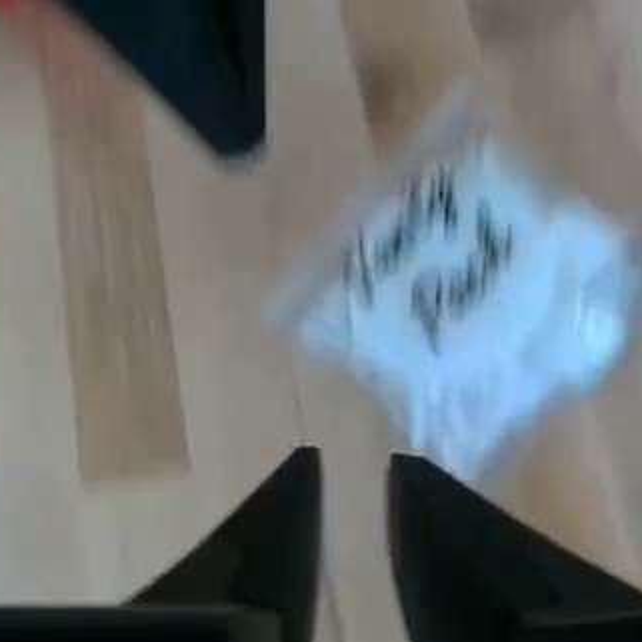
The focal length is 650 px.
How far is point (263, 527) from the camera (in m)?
0.075
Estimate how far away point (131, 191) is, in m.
0.261
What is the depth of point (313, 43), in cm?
24.5
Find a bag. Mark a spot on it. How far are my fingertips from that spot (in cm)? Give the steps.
Where the fingertips would meet: at (356, 473), depth ~ 10.9 cm
Bag: at (463, 293), depth ~ 19.3 cm
Ahead = object depth - fingertip depth = 19.3 - 10.9 = 8.4 cm
Right of the fingertips ~ 4.0 cm
Down from the fingertips ~ -3.9 cm
Distance = sqrt(ahead**2 + right**2 + down**2) = sqrt(8.4**2 + 4.0**2 + (-3.9)**2) = 10.1 cm
